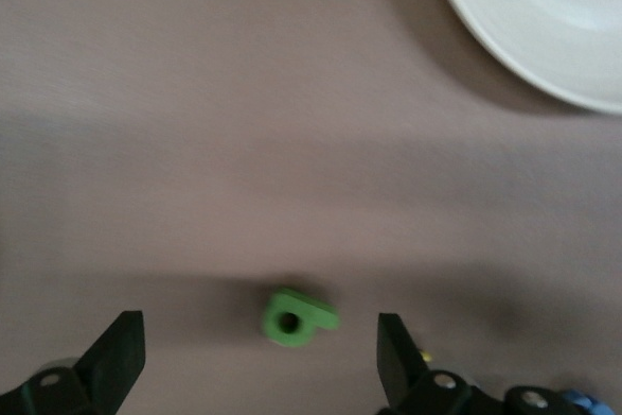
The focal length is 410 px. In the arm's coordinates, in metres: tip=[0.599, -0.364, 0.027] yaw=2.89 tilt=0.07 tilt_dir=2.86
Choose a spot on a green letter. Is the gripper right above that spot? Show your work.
Green letter: at (299, 316)
Going straight down, the gripper lands at: (260, 304)
Offset right in the picture ≈ 0.018 m
Offset up in the picture ≈ -0.004 m
Picture right, in the arm's axes = (cos(yaw), sin(yaw)) = (cos(2.89), sin(2.89)) = (-0.969, 0.249)
Picture up, in the arm's axes = (-sin(yaw), cos(yaw)) = (-0.249, -0.969)
Move = offset right × picture right + offset up × picture up = 0.018 × (-0.969, 0.249) + (-0.004) × (-0.249, -0.969) = (-0.016, 0.008) m
New position = tip + move = (0.599, -0.364) + (-0.016, 0.008) = (0.583, -0.356) m
Length of the move = √((-0.016)² + 0.008²) = 0.018 m
Lined up (within 0.02 m)? 0.018 < 0.02, so yes
